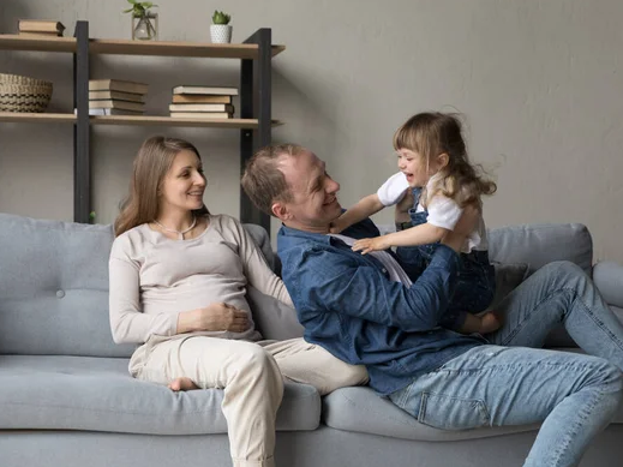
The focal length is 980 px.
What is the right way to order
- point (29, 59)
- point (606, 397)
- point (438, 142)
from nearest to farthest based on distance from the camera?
point (606, 397) → point (438, 142) → point (29, 59)

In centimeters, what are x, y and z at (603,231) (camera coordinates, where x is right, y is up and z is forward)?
(145, 1, 485)

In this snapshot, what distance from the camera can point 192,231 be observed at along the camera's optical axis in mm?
2823

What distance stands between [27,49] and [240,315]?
220 centimetres

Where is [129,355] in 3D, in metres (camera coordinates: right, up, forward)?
(-0.53, -0.35, 2.84)

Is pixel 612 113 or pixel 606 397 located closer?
pixel 606 397

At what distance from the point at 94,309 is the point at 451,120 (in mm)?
1150

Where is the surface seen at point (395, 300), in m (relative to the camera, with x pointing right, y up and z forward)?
(0.19, -0.15, 2.24)

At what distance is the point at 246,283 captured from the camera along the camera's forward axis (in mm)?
2894

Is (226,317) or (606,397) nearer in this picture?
(606,397)

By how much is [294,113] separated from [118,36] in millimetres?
870

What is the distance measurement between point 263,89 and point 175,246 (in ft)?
4.86

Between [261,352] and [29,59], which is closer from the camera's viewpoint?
[261,352]

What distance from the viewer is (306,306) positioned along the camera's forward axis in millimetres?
2342

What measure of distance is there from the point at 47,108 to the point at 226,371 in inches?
96.2

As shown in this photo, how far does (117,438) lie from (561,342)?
1.40 metres

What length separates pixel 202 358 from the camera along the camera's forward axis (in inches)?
93.8

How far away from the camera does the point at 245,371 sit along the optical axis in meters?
2.23

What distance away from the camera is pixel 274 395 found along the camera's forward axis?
7.39ft

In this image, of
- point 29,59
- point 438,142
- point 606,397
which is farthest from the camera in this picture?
point 29,59

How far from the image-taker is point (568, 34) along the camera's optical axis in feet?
15.7

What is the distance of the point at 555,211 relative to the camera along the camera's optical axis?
4.80m

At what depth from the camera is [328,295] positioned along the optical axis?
2261 millimetres
